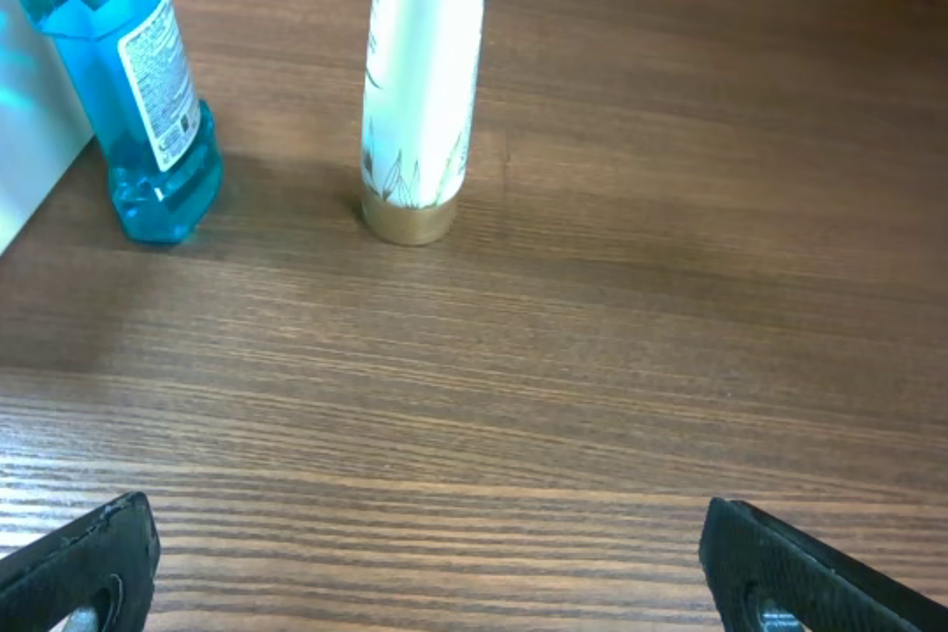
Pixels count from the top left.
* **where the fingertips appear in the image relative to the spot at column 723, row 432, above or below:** below
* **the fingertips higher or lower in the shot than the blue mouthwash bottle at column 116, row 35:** lower
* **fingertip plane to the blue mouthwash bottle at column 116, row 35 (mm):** 140
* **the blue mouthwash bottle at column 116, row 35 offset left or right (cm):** 11.2 left
